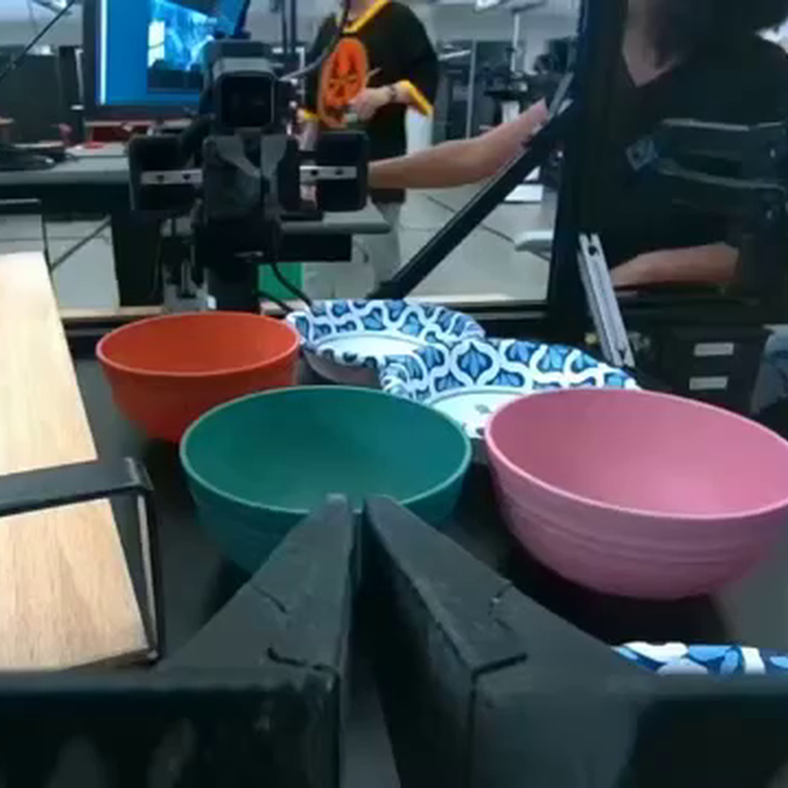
[INFO] forward end effector travel left to the green bowl @ 322,458 (metres): 0.30
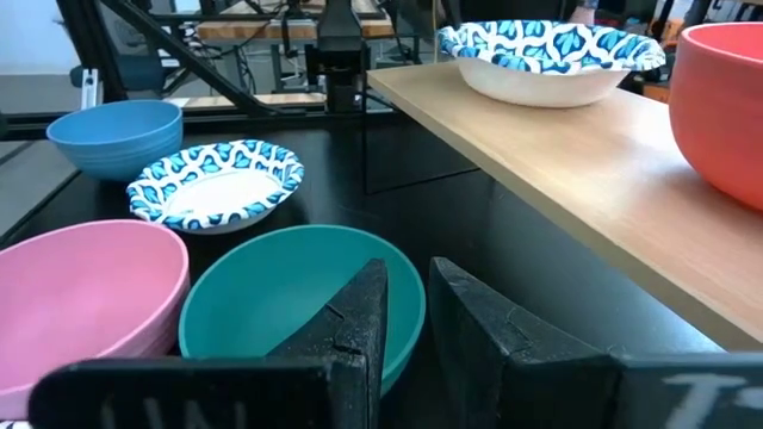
[INFO] forward end effector travel left to the green bowl @ 287,292 (metres): 0.17
